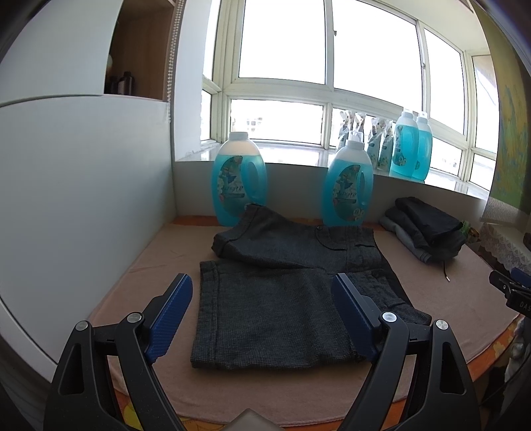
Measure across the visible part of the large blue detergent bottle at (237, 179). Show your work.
Physical size ≈ 16.4 cm
Opposite edges: (211, 179), (266, 179)
Size in pixels = 266 - 211 = 55 px
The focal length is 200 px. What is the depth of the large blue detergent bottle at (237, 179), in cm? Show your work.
Depth = focal length × physical size / size in pixels = 200 × 16.4 / 55 = 59.6 cm
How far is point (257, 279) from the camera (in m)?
0.384
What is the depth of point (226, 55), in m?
1.001
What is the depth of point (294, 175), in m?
0.630
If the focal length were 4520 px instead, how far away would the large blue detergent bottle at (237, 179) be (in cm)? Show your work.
Depth = focal length × physical size / size in pixels = 4520 × 16.4 / 55 = 1347.8 cm
